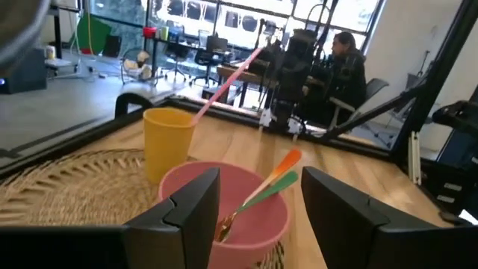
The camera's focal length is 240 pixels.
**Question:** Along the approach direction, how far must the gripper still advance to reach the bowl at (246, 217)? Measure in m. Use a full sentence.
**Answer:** The fingertips would draw even with the bowl at (246, 217) after a forward move of 0.166 metres.

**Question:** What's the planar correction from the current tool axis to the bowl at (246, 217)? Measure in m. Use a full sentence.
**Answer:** The sideways and vertical offset from the gripper's axis to the bowl at (246, 217) is 0.003 metres left and 0.152 metres down.

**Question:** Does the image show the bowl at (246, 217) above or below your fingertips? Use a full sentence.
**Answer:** The bowl at (246, 217) appears below the fingertips in the image.

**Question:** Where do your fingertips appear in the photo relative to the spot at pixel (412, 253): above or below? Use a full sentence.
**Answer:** In the photo, the fingertips are above the spot at pixel (412, 253).

